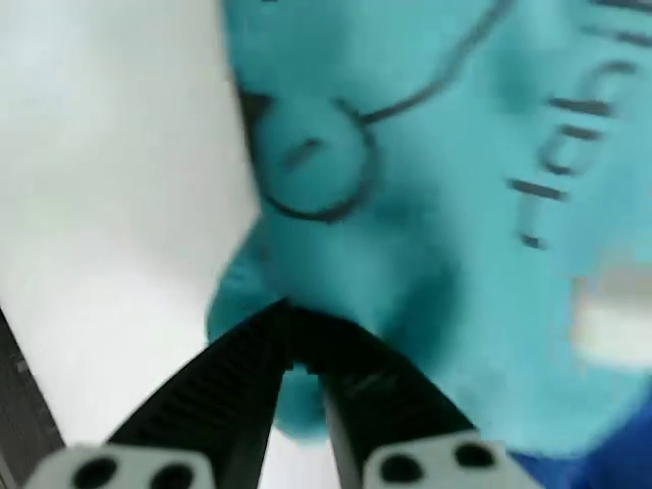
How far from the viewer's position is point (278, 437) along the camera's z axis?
0.216m

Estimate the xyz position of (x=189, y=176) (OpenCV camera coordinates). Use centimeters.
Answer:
(-6.4, -3.1, 21.5)

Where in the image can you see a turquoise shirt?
(428, 153)

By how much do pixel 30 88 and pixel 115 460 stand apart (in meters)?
0.212

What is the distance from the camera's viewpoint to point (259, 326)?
11.8cm

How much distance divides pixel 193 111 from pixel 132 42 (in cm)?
4.3

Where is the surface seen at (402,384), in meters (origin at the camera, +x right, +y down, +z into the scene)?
(0.016, 0.029, 0.096)

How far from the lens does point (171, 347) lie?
0.217 m

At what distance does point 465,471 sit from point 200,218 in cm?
17.1

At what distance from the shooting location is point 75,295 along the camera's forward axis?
0.720 ft

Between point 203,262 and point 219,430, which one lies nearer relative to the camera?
point 219,430

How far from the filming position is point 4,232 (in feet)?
0.725

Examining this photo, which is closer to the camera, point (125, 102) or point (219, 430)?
point (219, 430)

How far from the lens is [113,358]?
21.9cm

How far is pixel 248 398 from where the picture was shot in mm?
93

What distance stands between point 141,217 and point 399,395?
0.543ft

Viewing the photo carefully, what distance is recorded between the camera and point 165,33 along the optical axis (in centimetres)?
21.5
